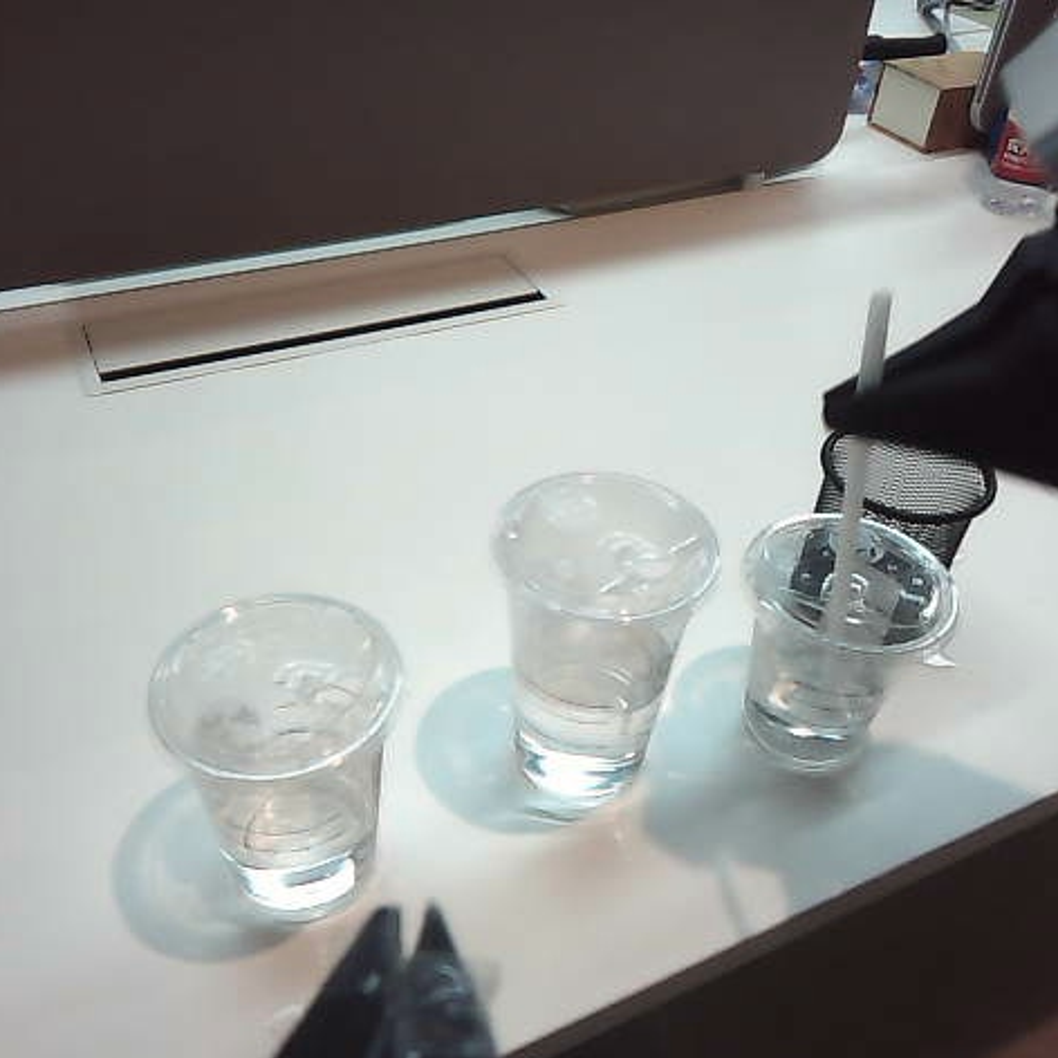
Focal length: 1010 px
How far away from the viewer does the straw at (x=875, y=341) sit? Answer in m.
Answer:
Around 0.367m.
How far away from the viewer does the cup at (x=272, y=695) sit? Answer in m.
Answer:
Around 0.388m.
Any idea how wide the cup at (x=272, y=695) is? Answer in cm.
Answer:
Around 8.3cm.
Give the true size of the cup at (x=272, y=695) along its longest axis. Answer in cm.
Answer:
Around 13.2cm.
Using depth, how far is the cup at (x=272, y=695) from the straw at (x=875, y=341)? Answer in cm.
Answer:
Around 25.8cm.
